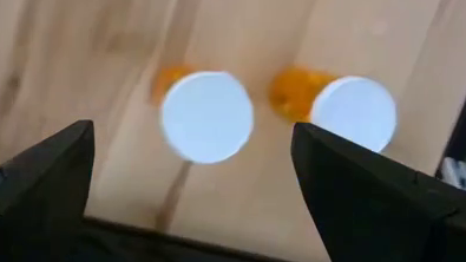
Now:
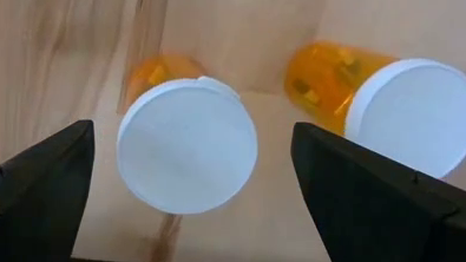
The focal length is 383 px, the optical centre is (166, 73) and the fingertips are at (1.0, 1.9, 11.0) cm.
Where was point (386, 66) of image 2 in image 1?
[334, 81]
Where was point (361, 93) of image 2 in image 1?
[317, 101]
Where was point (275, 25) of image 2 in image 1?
[266, 51]
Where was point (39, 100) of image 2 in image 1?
[89, 86]
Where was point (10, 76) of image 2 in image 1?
[71, 65]
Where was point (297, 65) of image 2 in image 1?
[280, 83]
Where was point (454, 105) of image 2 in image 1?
[375, 110]
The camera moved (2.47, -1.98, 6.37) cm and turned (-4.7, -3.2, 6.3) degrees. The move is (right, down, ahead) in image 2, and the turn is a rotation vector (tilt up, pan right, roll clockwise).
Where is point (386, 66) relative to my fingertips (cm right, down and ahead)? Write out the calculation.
Same point in image 1: (334, 81)
Lens distortion: small
Corrected for the turn = (334, 81) rotated by (4.7, 3.2, -6.3) degrees = (359, 29)
Shift in y = 29 - 66 = -37 px
Pixels from centre = 29 - 73 = -44 px
Depth = (focal length * move down - pixels from centre * move ahead) / shift = (383 * (-1.98) - (-44) * 6.37) / (-37) = (-758.34 - (-280.28)) / (-37) = -478.06 / (-37) = 12.9 cm
Right of the camera = (x - centre x) * depth / focal length = (386 - 166) * 12.9 / 383 = 7.4 cm
Down from the camera = (y - centre y) * depth / focal length = (66 - 73) * 12.9 / 383 = -0.2 cm
From the fingertips = (right, down, depth) - fingertips = (7.4, -0.2, 12.9) - (1.0, 1.9, 11.0) = (6.4, -2.1, 1.9) cm
Between the fingers? no
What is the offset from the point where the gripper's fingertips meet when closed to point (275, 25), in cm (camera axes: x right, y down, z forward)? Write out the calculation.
Same point in image 1: (266, 51)
Lens distortion: small
Corrected for the turn = (266, 51) rotated by (4.7, 3.2, -6.3) degrees = (285, 6)
Shift in y = 6 - 25 = -19 px
Pixels from centre = 6 - 73 = -67 px
Depth = (focal length * move down - pixels from centre * move ahead) / shift = (383 * (-1.98) - (-67) * 6.37) / (-19) = (-758.34 - (-426.79)) / (-19) = -331.55 / (-19) = 17.4 cm
Right of the camera = (x - centre x) * depth / focal length = (275 - 166) * 17.4 / 383 = 5.0 cm
Down from the camera = (y - centre y) * depth / focal length = (25 - 73) * 17.4 / 383 = -2.2 cm
From the fingertips = (right, down, depth) - fingertips = (5.0, -2.2, 17.4) - (1.0, 1.9, 11.0) = (4.0, -4.1, 6.4) cm
Between the fingers? no
